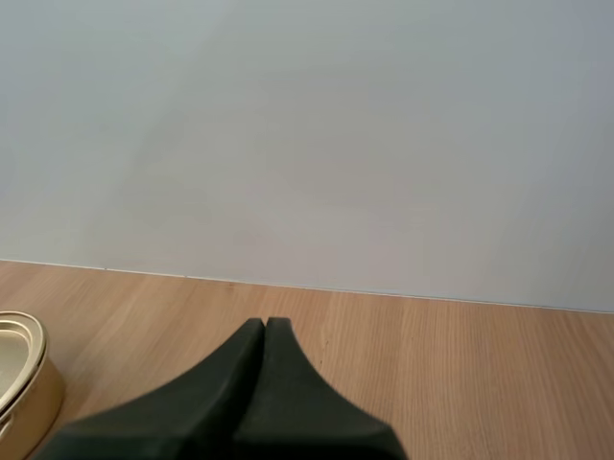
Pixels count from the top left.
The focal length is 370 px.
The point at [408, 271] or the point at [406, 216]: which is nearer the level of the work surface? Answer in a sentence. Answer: The point at [408, 271] is lower.
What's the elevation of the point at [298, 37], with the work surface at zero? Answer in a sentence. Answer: It's 10.7 inches up.
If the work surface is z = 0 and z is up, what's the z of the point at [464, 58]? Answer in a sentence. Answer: Its height is 9.7 inches.
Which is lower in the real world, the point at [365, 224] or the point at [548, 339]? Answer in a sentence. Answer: It's the point at [548, 339].
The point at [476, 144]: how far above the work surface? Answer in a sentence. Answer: Its height is 7.1 inches.
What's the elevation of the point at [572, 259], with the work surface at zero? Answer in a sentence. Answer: It's 2.6 inches up.
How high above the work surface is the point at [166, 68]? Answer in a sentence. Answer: Its height is 10.3 inches.
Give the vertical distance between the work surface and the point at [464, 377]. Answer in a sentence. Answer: Its height is 0.0 inches.
